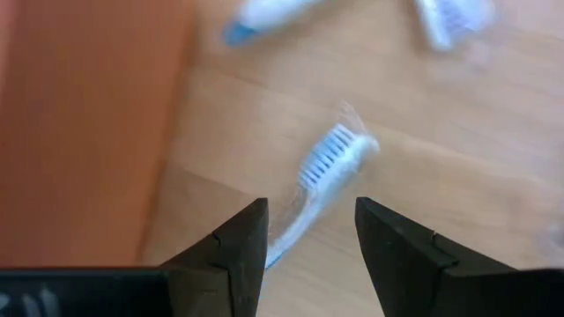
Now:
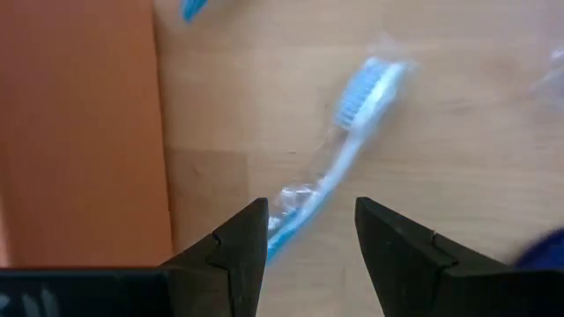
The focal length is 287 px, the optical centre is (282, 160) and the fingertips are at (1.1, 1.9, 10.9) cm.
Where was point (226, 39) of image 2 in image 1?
[252, 72]
